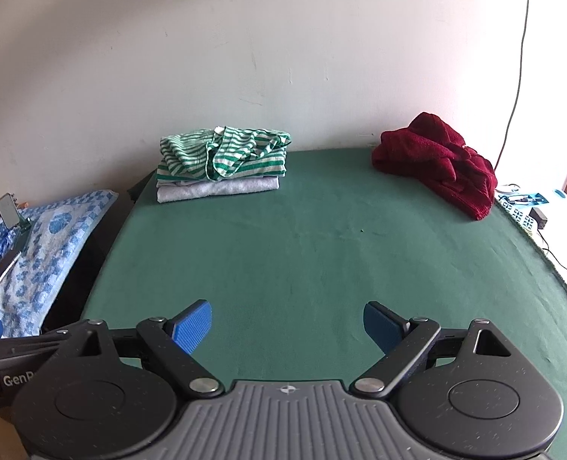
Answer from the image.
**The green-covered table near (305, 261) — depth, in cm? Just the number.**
36.5

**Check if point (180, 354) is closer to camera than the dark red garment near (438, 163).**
Yes

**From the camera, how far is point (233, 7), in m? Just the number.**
0.445

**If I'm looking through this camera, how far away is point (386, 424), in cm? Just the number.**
4.3

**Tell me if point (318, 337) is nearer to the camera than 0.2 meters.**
No

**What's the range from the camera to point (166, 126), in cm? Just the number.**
58.5

